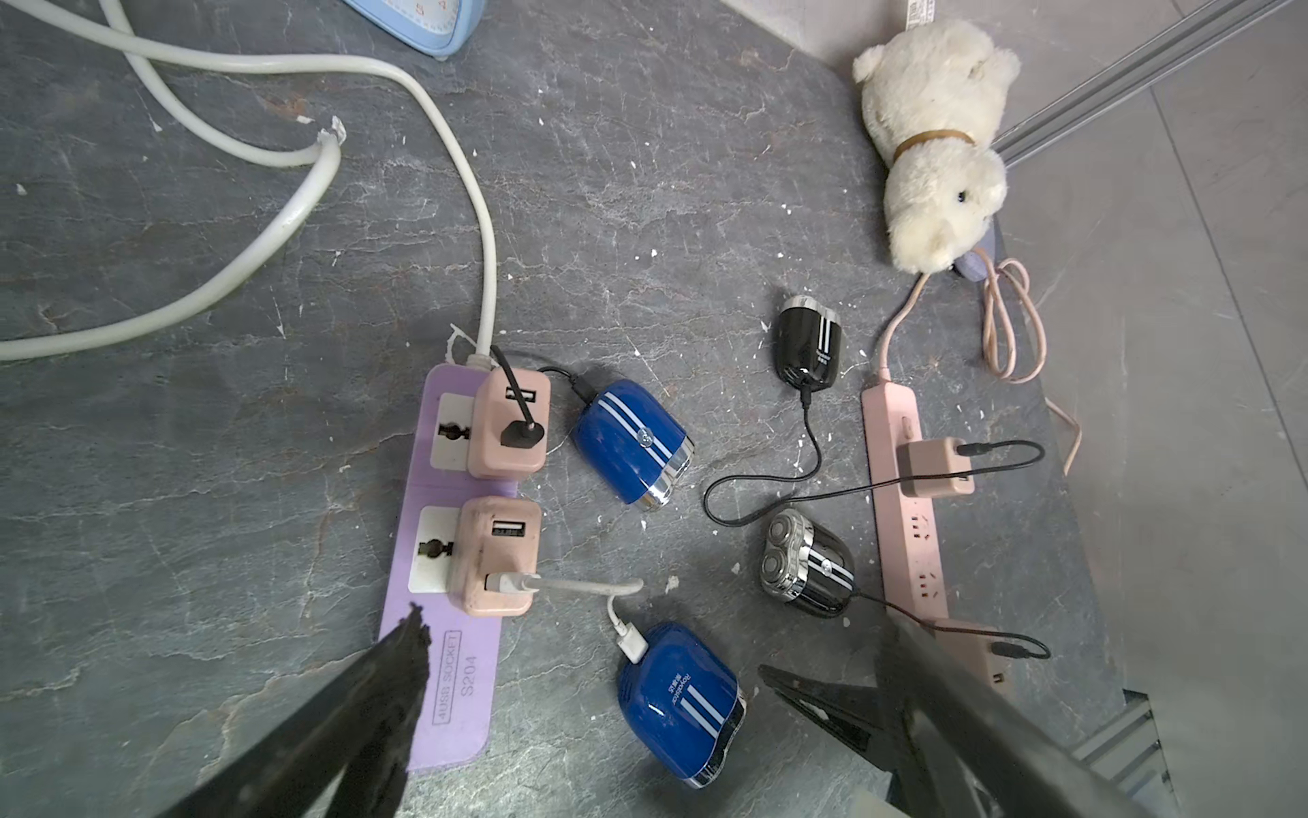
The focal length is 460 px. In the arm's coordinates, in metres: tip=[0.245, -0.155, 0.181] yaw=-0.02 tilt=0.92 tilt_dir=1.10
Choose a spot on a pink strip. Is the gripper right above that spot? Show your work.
Pink strip: pixel (913, 537)
Where the gripper would land: (527, 608)
Offset right in the picture ≈ 0.325 m
Offset up in the picture ≈ 0.031 m
Picture right, in the arm's axes = (cos(yaw), sin(yaw)) = (cos(-0.02), sin(-0.02)) = (1.000, -0.020)
Picture up, in the arm's axes = (-sin(yaw), cos(yaw)) = (0.020, 1.000)
Move = offset right × picture right + offset up × picture up = 0.325 × (1.000, -0.020) + 0.031 × (0.020, 1.000) = (0.326, 0.025) m
Target = tip + move = (0.245, -0.155) + (0.326, 0.025) = (0.571, -0.130) m
Distance to move = √(0.326² + 0.025²) = 0.327 m
Lined up (within 0.02 m)? 0.327 ≥ 0.02, so no
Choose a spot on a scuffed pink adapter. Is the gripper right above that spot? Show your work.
Scuffed pink adapter: pixel (495, 553)
Where the gripper would land: (527, 608)
Offset right in the picture ≈ -0.014 m
Offset up in the picture ≈ 0.019 m
Picture right, in the arm's axes = (cos(yaw), sin(yaw)) = (cos(-0.02), sin(-0.02)) = (1.000, -0.020)
Picture up, in the arm's axes = (-sin(yaw), cos(yaw)) = (0.020, 1.000)
Move = offset right × picture right + offset up × picture up = -0.014 × (1.000, -0.020) + 0.019 × (0.020, 1.000) = (-0.014, 0.019) m
Target = tip + move = (0.245, -0.155) + (-0.014, 0.019) = (0.231, -0.136) m
Distance to move = √((-0.014)² + 0.019²) = 0.024 m
Lined up (within 0.02 m)? 0.024 ≥ 0.02, so no
